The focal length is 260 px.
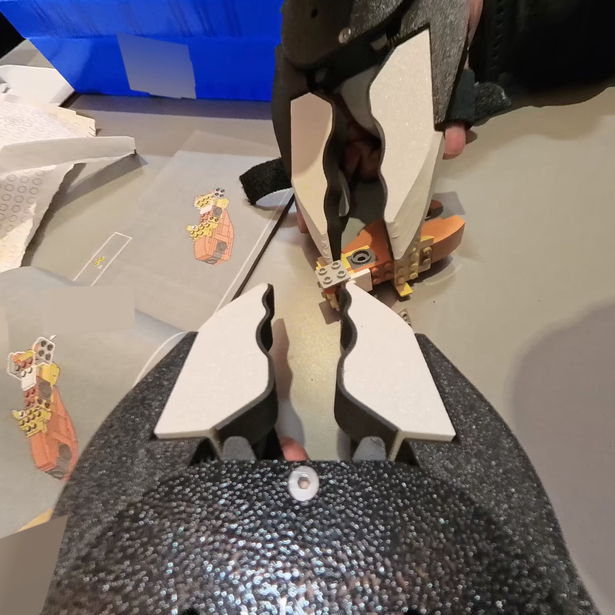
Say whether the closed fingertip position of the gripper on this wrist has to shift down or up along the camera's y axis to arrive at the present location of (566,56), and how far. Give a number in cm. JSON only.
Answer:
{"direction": "up", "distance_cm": 19.4}

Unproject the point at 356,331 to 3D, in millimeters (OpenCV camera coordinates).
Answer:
(18, 9, 93)

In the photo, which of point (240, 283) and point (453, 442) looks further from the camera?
point (240, 283)

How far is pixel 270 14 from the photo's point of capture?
19.7cm

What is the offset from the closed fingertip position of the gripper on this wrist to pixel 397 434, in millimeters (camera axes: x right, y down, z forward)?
(22, 41, -81)

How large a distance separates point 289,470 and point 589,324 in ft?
0.649

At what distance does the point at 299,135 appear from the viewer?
14.4 cm

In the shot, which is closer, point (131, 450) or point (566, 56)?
point (131, 450)

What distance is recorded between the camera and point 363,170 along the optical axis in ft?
0.646

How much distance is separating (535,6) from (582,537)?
1.086 feet

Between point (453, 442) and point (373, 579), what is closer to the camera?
point (373, 579)

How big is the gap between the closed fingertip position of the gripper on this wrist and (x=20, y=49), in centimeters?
57.0

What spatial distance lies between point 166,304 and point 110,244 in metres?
0.080

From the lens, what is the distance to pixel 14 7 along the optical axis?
231 mm

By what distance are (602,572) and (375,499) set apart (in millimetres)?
153

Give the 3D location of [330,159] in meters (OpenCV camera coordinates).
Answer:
(0.012, -0.082, 0.143)

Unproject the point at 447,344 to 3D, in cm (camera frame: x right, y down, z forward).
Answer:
(8.4, 2.2, 15.5)

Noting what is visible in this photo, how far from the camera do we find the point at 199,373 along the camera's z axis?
0.076 m

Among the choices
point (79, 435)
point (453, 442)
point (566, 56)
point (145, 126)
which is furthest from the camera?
point (145, 126)

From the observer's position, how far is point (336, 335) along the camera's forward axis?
0.536 feet

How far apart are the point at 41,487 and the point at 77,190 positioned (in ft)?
0.778

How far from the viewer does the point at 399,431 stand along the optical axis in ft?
0.202

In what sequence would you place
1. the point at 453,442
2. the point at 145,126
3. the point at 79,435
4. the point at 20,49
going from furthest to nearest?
the point at 20,49 → the point at 145,126 → the point at 79,435 → the point at 453,442

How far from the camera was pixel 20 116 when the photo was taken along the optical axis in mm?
238

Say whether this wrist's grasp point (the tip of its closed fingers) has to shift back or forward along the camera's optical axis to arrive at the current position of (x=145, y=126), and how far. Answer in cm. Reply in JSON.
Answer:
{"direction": "forward", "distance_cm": 12.4}

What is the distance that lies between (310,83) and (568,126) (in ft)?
0.744

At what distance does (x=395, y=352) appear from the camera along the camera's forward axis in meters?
0.084
